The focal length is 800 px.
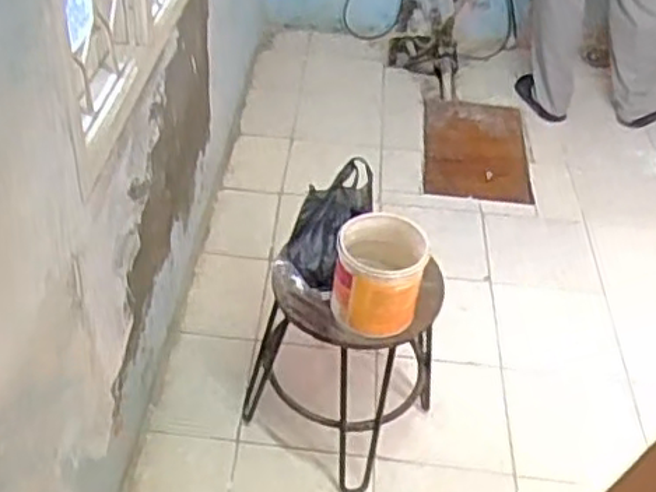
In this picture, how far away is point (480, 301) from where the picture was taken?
2.182 metres

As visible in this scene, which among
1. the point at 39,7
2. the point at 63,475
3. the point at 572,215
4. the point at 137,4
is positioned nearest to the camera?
the point at 39,7

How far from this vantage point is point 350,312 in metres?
1.422

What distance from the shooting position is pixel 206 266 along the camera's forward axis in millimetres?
2240

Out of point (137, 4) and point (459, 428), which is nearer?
point (137, 4)

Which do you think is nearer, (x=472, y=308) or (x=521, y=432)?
(x=521, y=432)

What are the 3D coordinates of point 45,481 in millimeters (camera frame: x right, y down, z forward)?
(-442, 370, 1225)

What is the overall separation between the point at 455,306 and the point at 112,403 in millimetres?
963

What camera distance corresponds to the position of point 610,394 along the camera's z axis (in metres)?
2.061

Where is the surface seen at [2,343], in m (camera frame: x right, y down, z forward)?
(-0.416, 0.125, 0.993)

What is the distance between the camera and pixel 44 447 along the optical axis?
1205 mm

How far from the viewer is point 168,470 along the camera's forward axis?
173.5cm

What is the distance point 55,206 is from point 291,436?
35.30 inches

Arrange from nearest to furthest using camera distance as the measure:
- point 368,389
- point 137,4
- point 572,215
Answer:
point 137,4 → point 368,389 → point 572,215

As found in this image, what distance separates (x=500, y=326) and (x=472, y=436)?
387 mm

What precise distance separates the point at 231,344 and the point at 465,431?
60.9 cm

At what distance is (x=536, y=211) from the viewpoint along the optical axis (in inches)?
102.26

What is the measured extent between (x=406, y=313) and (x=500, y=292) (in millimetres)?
882

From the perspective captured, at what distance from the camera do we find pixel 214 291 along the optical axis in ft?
7.198

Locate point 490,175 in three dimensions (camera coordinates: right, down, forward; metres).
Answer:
(0.544, -0.239, 2.761)

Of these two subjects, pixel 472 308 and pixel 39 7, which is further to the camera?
pixel 472 308

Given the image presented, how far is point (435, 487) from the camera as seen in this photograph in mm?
1747

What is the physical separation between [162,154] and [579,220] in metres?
1.427
